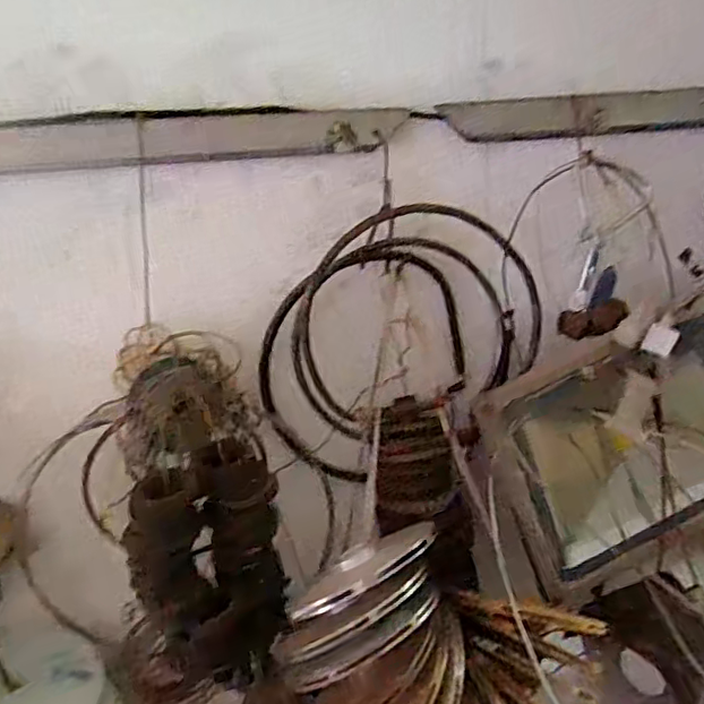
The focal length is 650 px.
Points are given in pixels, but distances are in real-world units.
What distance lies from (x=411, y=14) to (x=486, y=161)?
0.12m

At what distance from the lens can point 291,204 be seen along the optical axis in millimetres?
485

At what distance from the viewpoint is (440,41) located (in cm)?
48.3

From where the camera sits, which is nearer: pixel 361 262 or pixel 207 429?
pixel 207 429

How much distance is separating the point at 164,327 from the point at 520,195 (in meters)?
0.28

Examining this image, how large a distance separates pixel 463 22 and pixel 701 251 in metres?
0.25

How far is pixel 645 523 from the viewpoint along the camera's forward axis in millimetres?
492

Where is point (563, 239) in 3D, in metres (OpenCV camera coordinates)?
(0.157, -0.084, 0.487)

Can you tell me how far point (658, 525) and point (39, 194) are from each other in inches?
20.12

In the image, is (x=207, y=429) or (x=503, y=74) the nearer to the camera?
(x=207, y=429)

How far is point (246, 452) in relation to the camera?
439mm

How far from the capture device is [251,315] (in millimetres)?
492

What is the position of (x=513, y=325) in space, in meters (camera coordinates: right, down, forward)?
(0.117, -0.019, 0.474)

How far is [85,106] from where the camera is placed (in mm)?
441

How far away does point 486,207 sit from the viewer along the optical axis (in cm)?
49.9

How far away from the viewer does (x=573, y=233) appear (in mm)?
484

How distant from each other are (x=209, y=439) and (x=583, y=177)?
0.33 metres

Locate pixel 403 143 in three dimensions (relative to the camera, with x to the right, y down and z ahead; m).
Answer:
(0.037, -0.152, 0.479)

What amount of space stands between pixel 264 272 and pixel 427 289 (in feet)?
0.41

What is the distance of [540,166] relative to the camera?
49.0 cm
